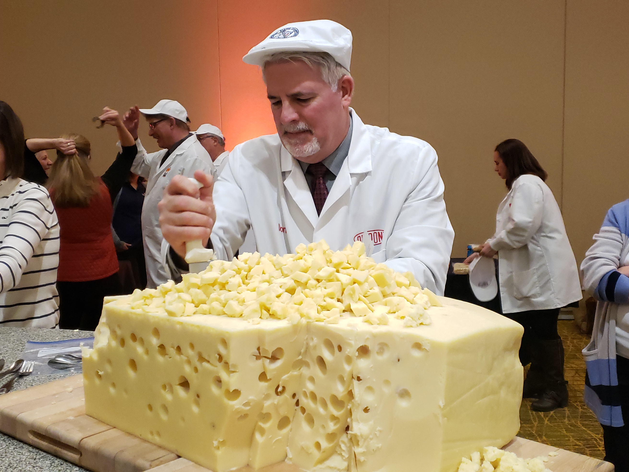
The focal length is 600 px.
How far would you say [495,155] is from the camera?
495 cm

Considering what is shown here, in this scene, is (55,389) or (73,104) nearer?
(55,389)

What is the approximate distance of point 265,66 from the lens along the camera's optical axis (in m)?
2.00

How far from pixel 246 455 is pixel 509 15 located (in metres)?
6.36

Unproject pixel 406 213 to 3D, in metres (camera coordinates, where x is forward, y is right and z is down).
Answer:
(2.10, 0.32, -0.08)

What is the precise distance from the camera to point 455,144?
6.84m

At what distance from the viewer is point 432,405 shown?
46.1 inches

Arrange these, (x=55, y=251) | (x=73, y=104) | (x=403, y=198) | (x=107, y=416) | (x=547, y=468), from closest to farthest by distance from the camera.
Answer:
(x=547, y=468), (x=107, y=416), (x=403, y=198), (x=55, y=251), (x=73, y=104)

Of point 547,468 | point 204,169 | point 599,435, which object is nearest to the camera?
point 547,468

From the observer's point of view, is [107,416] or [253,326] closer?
[253,326]

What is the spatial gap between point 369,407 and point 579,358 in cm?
457

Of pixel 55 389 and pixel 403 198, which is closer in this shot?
pixel 55 389

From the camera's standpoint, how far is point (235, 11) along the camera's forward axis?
283 inches

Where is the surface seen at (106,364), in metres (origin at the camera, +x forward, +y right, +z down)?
(1.53, -0.52, 0.33)

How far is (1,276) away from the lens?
2387 millimetres

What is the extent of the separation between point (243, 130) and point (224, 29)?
1.22 m

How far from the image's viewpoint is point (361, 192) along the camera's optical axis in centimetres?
214

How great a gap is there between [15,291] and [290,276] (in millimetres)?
1841

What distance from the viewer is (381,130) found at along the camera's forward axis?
2.32 meters

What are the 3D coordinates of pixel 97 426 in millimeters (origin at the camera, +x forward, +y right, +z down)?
(1494, -534, 469)

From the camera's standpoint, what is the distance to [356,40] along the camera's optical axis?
689 cm

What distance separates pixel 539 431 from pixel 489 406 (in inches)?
111

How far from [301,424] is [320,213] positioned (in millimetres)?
984
